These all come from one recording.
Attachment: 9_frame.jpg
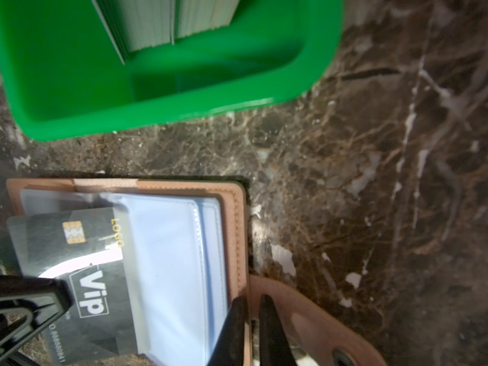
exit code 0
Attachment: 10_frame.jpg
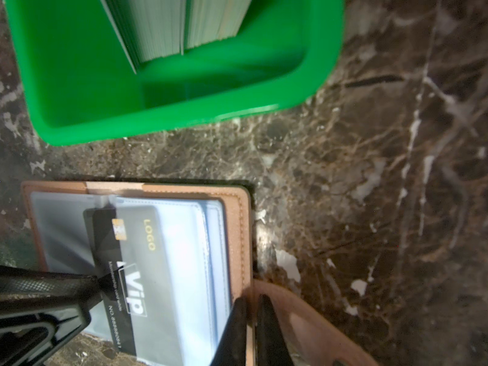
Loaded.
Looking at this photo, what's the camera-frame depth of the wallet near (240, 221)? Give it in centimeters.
8.9 centimeters
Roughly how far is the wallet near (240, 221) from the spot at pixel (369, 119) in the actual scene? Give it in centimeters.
6.1 centimeters
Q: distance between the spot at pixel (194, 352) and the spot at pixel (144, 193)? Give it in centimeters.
8.0 centimeters
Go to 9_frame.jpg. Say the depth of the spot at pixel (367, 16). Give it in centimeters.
6.5 centimeters
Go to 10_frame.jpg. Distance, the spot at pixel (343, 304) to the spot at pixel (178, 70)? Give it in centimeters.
11.6 centimeters
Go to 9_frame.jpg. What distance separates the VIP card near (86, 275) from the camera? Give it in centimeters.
10.9 centimeters
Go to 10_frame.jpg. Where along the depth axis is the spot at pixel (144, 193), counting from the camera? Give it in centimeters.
10.7 centimeters
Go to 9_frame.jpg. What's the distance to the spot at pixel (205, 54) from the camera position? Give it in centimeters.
8.4 centimeters
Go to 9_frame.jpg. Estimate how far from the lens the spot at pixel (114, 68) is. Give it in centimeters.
9.0 centimeters
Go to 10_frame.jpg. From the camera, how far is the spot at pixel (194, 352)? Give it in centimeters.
10.3 centimeters
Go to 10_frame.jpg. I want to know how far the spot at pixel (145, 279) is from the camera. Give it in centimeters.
10.8 centimeters
